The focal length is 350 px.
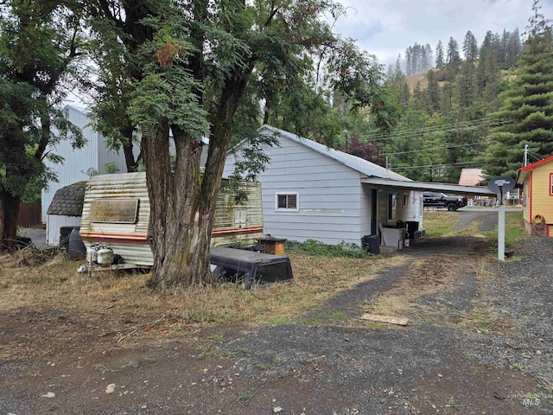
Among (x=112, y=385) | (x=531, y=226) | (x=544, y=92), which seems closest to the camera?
(x=112, y=385)

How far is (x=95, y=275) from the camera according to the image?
7176 mm

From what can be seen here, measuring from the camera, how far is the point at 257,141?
8.87 metres

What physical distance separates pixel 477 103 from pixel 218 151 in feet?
188

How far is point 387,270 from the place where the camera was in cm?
851

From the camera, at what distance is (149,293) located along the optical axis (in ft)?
19.0

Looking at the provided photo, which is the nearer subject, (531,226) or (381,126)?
(381,126)

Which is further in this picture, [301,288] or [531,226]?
[531,226]

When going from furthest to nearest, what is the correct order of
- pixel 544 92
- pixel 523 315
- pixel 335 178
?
pixel 544 92 → pixel 335 178 → pixel 523 315

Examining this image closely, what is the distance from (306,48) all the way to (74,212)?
27.3ft

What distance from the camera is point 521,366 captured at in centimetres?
325

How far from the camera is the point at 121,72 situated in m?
7.16

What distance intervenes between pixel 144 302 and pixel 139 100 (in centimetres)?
297

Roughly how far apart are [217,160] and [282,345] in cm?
382

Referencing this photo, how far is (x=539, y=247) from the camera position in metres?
10.4

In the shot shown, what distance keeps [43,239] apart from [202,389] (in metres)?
15.0

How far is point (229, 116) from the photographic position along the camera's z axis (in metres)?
6.64

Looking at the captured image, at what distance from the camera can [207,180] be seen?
637 cm

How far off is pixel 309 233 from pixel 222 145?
646 cm

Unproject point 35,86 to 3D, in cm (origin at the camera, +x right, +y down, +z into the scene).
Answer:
(-652, -329, 948)

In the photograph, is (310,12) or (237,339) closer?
(237,339)

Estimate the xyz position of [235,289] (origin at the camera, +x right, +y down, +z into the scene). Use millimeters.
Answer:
(-707, 1407, 6035)

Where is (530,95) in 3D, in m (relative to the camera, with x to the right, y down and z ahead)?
(17.92, -7.88, 24.66)
